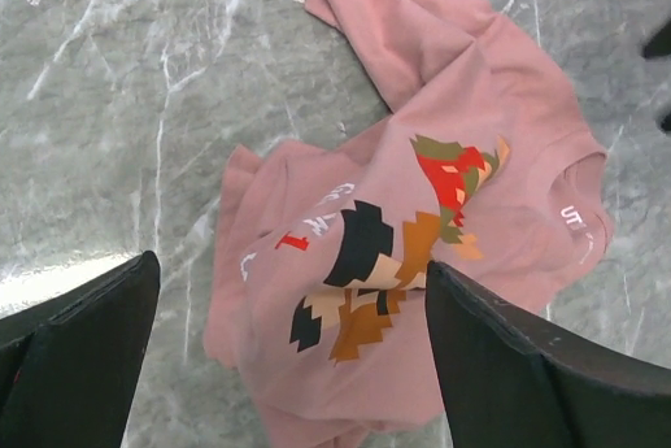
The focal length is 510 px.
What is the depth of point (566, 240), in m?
0.34
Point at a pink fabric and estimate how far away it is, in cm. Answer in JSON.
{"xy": [329, 235], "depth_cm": 20.6}
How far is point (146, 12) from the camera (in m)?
0.34
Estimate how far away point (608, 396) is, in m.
0.06
